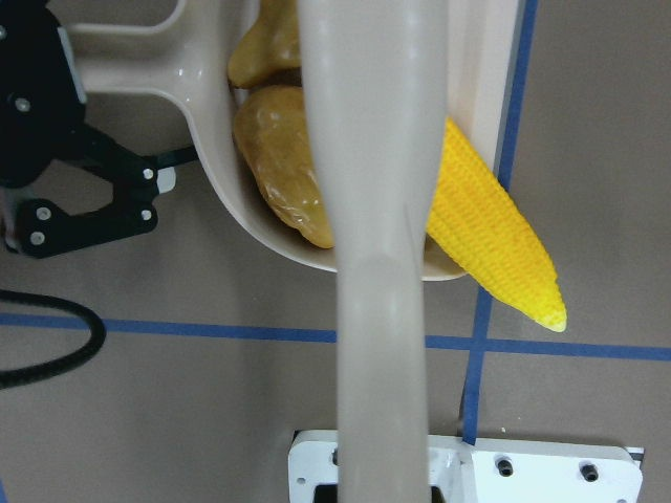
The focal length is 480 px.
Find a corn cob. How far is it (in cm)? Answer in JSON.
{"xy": [476, 224], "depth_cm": 25.3}
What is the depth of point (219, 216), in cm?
32.0
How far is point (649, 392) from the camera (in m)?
0.337
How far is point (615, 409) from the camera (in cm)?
34.4
